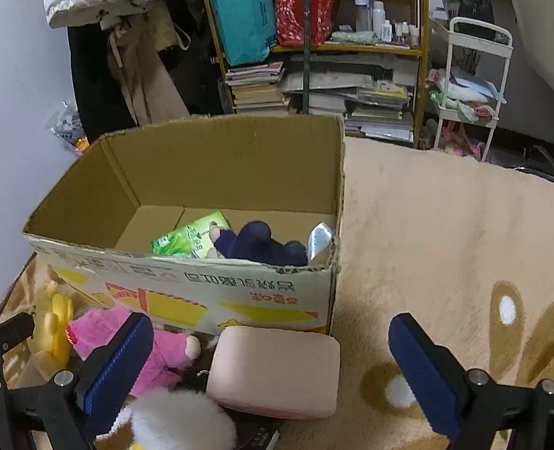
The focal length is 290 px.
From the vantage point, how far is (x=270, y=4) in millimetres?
713

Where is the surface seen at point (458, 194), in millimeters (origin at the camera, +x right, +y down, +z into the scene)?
(217, -37, 300)

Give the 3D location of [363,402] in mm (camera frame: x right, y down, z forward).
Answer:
(63, 127, 175)

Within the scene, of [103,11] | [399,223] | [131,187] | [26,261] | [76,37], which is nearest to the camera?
[399,223]

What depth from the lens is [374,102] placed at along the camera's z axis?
35.66 inches

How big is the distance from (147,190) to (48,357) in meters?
0.21

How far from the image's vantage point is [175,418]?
5.02 inches

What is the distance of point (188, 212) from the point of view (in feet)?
1.05

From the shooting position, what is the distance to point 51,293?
21.6 centimetres

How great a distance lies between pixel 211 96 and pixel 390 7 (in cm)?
76.6

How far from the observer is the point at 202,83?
101.5 cm

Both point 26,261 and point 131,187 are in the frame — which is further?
point 26,261

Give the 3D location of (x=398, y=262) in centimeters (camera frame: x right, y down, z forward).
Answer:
(11.1, 3.4, 25.1)

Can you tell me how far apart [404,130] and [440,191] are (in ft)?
2.44

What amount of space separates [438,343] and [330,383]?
0.354 ft

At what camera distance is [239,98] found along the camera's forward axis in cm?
97.3

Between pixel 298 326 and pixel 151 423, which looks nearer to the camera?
pixel 151 423

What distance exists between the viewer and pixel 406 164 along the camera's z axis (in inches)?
13.75

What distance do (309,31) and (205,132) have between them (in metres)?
0.68

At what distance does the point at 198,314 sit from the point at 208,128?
0.16 meters

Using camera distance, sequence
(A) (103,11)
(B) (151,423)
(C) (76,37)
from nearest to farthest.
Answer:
(B) (151,423) → (A) (103,11) → (C) (76,37)

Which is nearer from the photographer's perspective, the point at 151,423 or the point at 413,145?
the point at 151,423

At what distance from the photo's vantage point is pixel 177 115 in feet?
3.21
